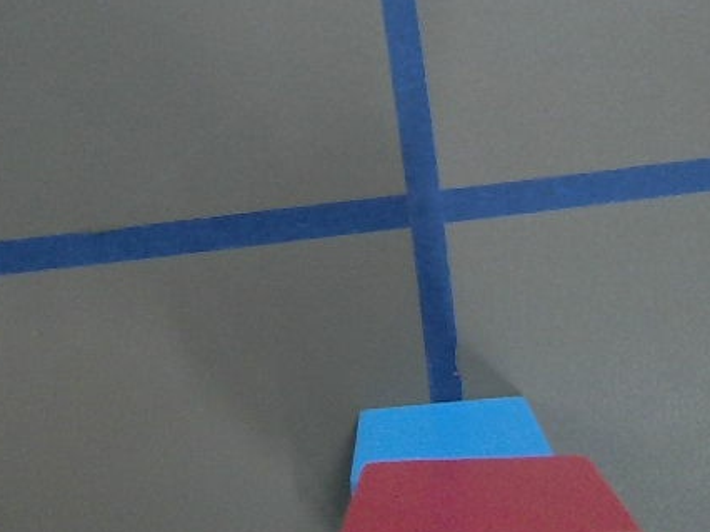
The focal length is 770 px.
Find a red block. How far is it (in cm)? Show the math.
Location: (527, 519)
Opposite edges: (345, 518), (632, 518)
Span in pixels = 632 - 345 = 287 px
Physical span ~ 5.1 cm
Distance from the camera = focal length * physical span / span in pixels = 770 * 5.1 / 287 = 13.7 cm
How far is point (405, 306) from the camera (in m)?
0.23
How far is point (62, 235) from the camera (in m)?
0.23
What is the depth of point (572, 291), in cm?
23.3
